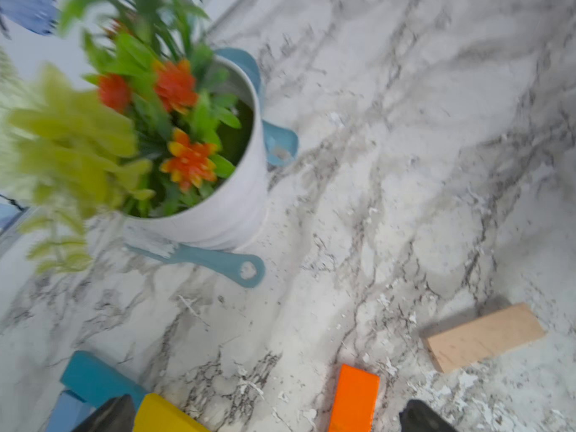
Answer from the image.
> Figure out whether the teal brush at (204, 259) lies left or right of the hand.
left
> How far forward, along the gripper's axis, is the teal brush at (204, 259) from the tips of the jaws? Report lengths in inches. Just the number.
7.5
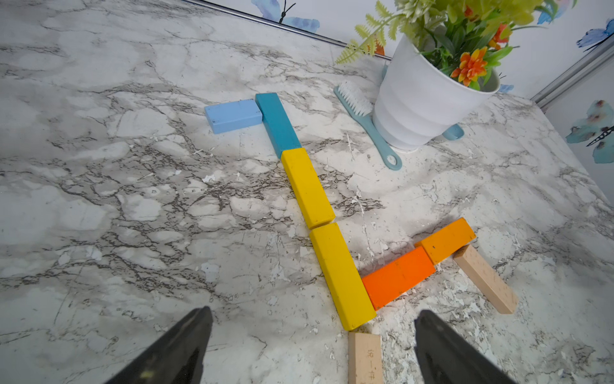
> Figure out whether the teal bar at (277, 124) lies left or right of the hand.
left
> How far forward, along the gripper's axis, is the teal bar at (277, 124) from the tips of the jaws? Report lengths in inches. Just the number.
8.4
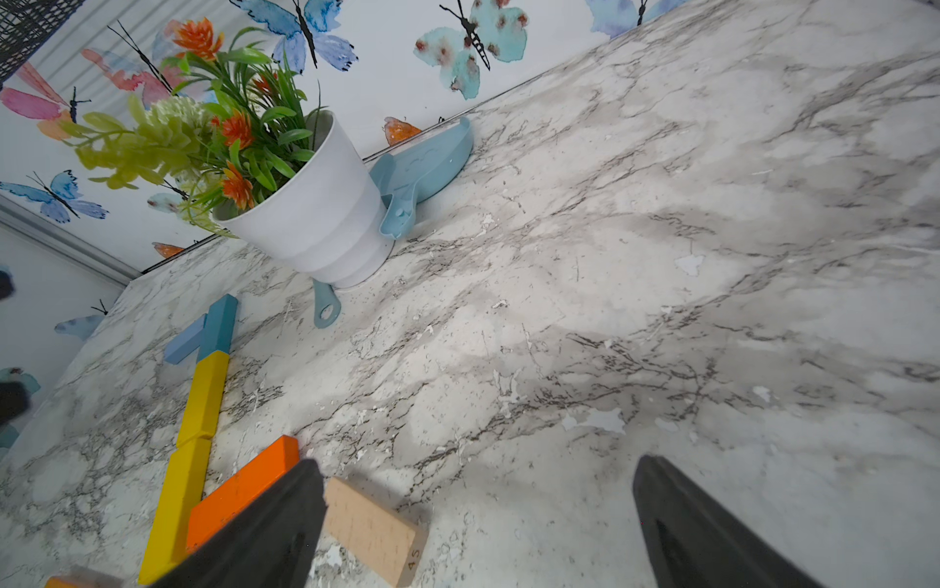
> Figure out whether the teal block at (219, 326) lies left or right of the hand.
left
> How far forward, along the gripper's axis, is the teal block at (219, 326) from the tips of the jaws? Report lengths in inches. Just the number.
10.2
